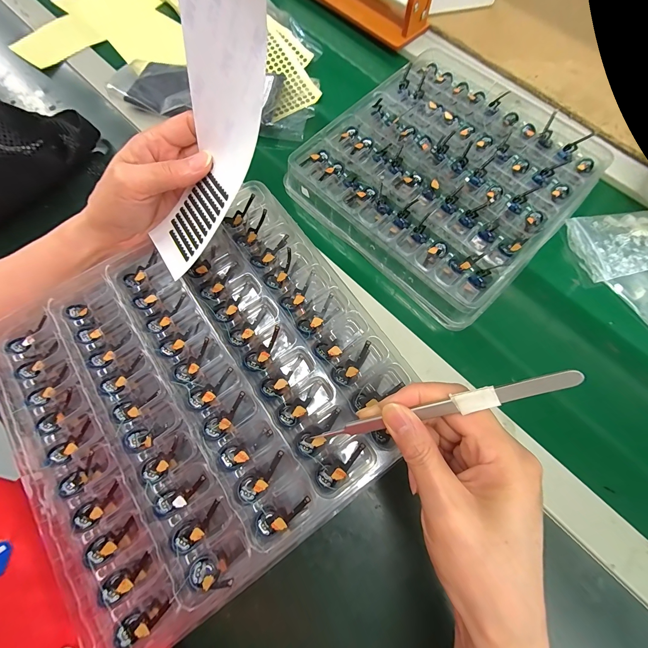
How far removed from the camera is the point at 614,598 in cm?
23.1

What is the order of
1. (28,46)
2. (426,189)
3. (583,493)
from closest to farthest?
(583,493) < (426,189) < (28,46)

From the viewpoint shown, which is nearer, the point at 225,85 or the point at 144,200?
the point at 225,85

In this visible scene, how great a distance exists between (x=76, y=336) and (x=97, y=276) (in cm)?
5.2

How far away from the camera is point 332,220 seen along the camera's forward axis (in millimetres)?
328

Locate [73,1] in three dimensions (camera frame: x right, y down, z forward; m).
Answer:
(-0.394, -0.507, 0.470)

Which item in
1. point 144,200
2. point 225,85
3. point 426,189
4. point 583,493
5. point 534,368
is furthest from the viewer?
point 534,368

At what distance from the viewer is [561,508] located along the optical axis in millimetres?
254

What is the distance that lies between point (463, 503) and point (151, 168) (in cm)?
28.5

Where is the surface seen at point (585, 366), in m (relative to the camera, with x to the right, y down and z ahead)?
(0.524, 0.085, 0.599)

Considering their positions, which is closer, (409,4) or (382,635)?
(382,635)

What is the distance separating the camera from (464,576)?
138 mm

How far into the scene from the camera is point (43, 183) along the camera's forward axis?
330 millimetres

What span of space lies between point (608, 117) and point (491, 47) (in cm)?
18.1

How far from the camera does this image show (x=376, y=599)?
0.240m

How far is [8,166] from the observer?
11.82 inches

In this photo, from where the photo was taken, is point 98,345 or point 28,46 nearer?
point 98,345

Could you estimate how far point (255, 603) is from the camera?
244 millimetres

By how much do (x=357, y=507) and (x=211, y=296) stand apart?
0.219 metres

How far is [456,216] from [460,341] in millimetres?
499

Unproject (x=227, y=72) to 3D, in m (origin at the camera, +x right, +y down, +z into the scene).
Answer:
(-0.057, -0.148, 0.176)

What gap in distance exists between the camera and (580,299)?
309 mm

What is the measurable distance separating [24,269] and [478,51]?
0.593m
